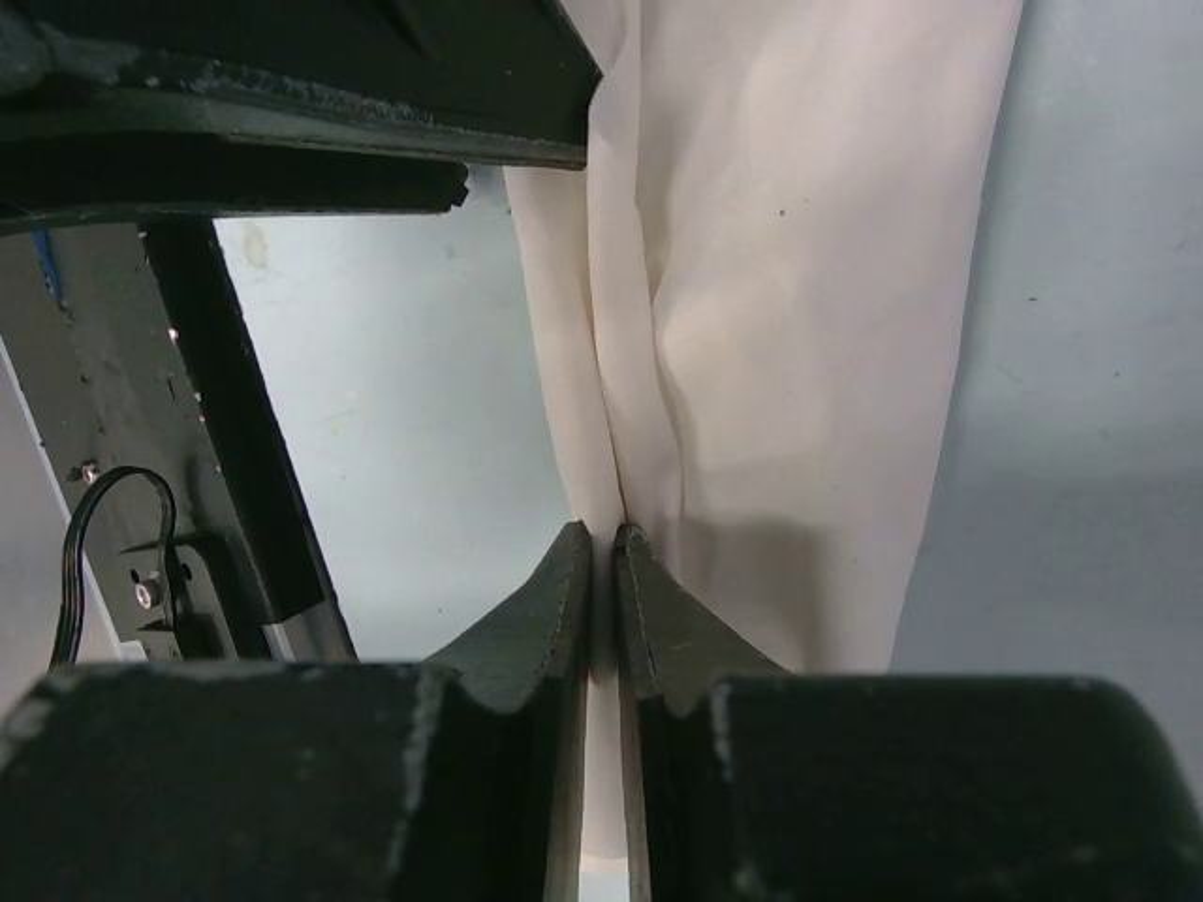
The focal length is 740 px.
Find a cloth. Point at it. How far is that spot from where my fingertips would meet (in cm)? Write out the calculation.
Where the fingertips would meet: at (604, 539), depth: about 14.9 cm
Cloth: at (749, 271), depth: about 12.9 cm
Ahead = object depth - fingertip depth = 12.9 - 14.9 = -2.0 cm
Right of the fingertips: about 2.6 cm
Down from the fingertips: about -4.9 cm
Total distance = sqrt(ahead^2 + right^2 + down^2) = sqrt((-2.0)^2 + 2.6^2 + (-4.9)^2) = 5.9 cm
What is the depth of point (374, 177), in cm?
12.6
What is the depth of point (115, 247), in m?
0.23
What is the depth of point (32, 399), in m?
0.29
